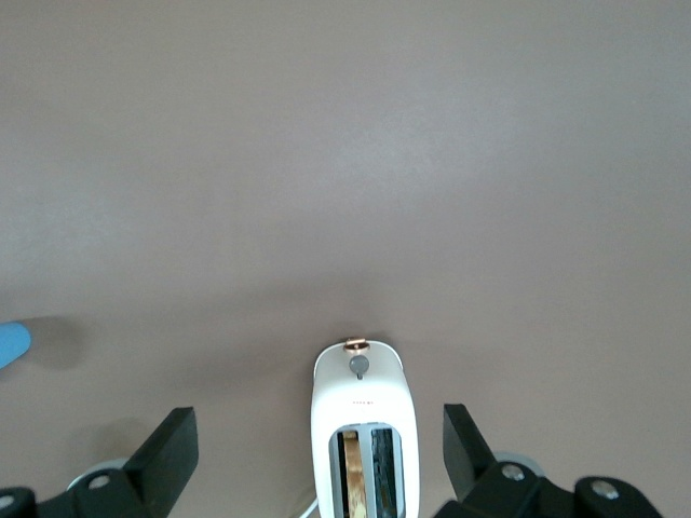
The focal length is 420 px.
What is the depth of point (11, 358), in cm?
61.3
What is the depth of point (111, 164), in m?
0.62
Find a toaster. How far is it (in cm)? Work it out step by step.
Position in the image: (364, 426)
Endpoints: (311, 428), (416, 428)
Span in the image = 416 - 311 = 105 px
Physical span ≈ 13.0 cm
Distance from the camera = focal length × physical span / span in the image = 420 × 13.0 / 105 = 52.0 cm
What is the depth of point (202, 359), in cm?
66.0
